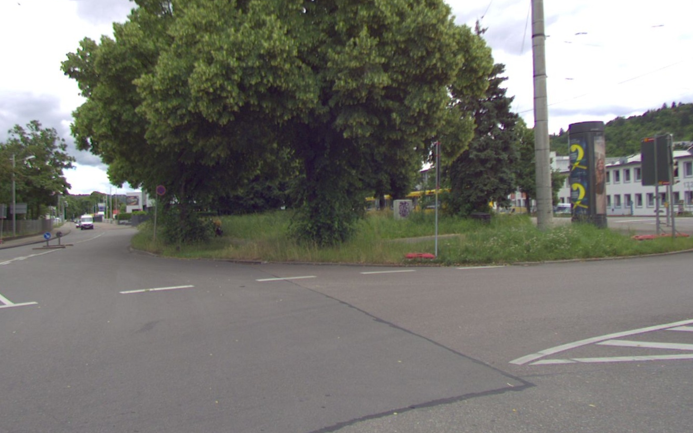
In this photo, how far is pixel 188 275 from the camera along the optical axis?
14.1 m

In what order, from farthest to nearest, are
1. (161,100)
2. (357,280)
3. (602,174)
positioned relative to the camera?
(602,174) → (161,100) → (357,280)

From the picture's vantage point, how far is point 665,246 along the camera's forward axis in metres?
16.7

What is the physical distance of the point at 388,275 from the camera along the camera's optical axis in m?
13.5

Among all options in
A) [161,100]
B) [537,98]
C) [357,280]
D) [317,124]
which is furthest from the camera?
[537,98]

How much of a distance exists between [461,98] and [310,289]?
10.8 meters

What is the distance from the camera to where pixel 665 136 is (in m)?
17.7

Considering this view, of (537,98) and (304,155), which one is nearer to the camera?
(304,155)

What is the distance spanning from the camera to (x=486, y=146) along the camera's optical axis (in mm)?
32099

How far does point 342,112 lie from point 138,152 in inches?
696

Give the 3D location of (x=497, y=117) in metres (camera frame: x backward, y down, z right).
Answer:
(-32.12, -5.67, 8.83)

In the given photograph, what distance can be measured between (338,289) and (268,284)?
1874 millimetres

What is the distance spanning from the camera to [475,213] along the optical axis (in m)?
31.2

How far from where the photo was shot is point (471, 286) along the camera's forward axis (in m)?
10.9

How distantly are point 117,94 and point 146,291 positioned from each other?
1481 cm

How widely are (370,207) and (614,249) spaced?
2033cm

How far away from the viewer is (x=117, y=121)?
2313cm

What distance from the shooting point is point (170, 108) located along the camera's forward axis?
14837 millimetres

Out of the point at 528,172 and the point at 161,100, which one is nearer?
the point at 161,100

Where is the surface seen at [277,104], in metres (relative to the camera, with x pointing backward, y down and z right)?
(-15.31, -3.22, -2.03)

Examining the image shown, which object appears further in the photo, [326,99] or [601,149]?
[601,149]

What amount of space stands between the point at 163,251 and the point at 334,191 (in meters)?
7.97

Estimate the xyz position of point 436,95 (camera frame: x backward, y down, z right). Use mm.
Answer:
(-15440, -3386, 2570)
